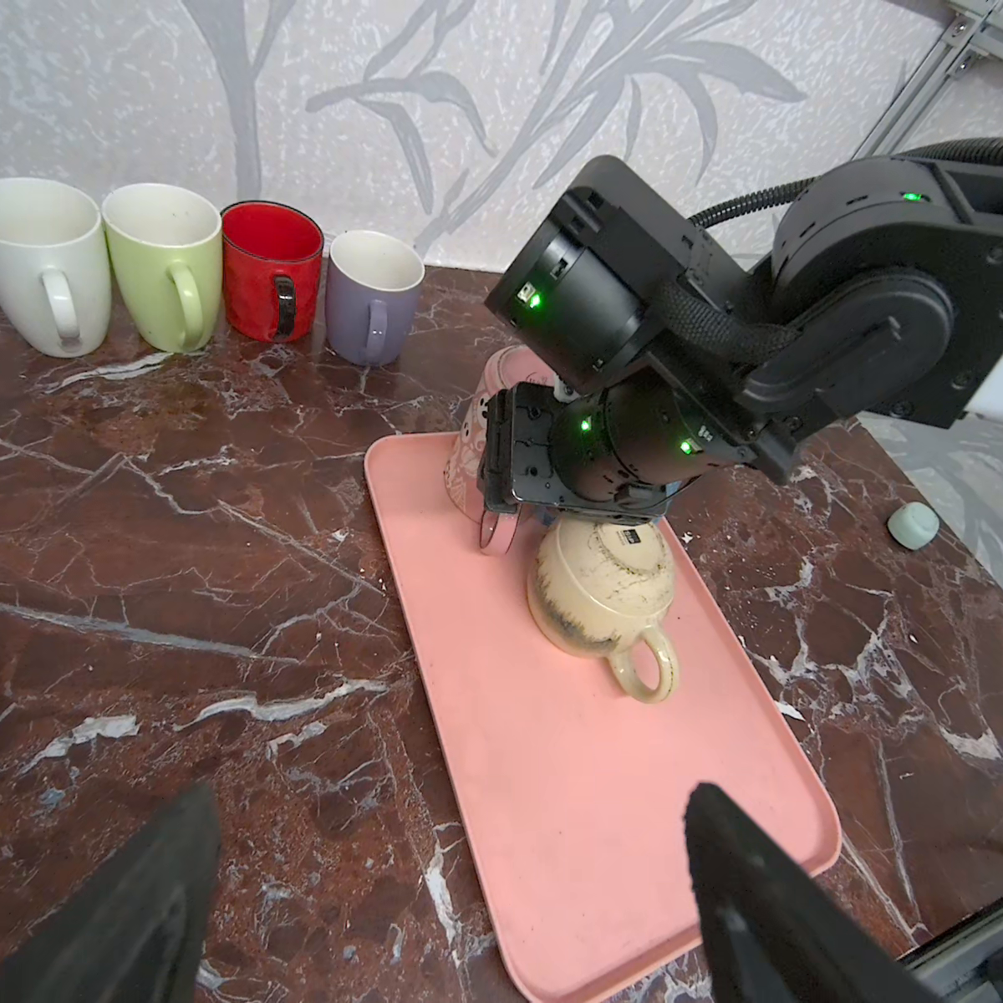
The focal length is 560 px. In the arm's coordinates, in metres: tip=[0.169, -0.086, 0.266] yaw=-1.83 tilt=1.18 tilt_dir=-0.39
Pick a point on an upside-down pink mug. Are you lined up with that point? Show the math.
Upside-down pink mug: pixel (464, 435)
Spot straight below the gripper: (304, 944)
Error right in the image ≈ 0.073 m
Error up in the image ≈ 0.303 m
Image right, in the arm's axes = (cos(yaw), sin(yaw)) = (cos(-1.83), sin(-1.83)) = (-0.256, -0.967)
Image up, in the arm's axes = (-sin(yaw), cos(yaw)) = (0.967, -0.256)
Move = error right * image right + error up * image up = 0.073 * (-0.256, -0.967) + 0.303 * (0.967, -0.256) = (0.274, -0.148) m
Target = tip + move = (0.169, -0.086) + (0.274, -0.148) = (0.443, -0.234) m
Distance to move = sqrt(0.274^2 + (-0.148)^2) = 0.311 m
Lined up (within 0.02 m)? 0.311 >= 0.02, so no
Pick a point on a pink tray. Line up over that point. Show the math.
Pink tray: pixel (598, 826)
Spot straight below the gripper: (304, 944)
Error right in the image ≈ 0.174 m
Error up in the image ≈ 0.057 m
Image right, in the arm's axes = (cos(yaw), sin(yaw)) = (cos(-1.83), sin(-1.83)) = (-0.256, -0.967)
Image up, in the arm's axes = (-sin(yaw), cos(yaw)) = (0.967, -0.256)
Move = error right * image right + error up * image up = 0.174 * (-0.256, -0.967) + 0.057 * (0.967, -0.256) = (0.011, -0.183) m
Target = tip + move = (0.169, -0.086) + (0.011, -0.183) = (0.180, -0.269) m
Distance to move = sqrt(0.011^2 + (-0.183)^2) = 0.183 m
Lined up before the move (within 0.02 m)? 0.183 >= 0.02, so no
